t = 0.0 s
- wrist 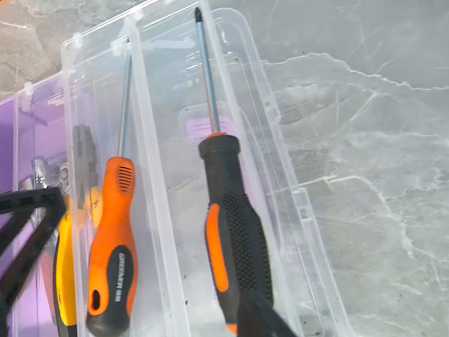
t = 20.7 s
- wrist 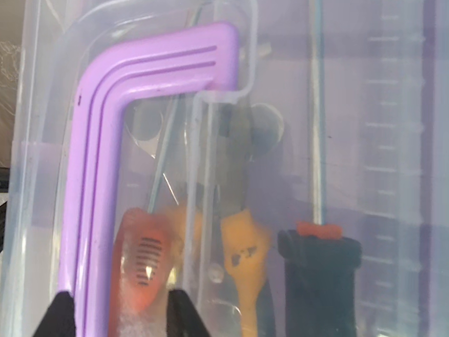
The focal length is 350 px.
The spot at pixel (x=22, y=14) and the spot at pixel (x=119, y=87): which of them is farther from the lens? spot at pixel (x=22, y=14)
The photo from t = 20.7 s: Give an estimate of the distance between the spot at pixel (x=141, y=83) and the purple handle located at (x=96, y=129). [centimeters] 2.0
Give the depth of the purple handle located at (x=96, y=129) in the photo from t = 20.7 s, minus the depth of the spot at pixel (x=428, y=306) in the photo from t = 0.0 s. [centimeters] -19.4
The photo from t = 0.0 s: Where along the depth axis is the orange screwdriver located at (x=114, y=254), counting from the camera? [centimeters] 21.5
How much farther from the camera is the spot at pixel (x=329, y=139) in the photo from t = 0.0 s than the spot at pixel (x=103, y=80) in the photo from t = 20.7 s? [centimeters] 22.8
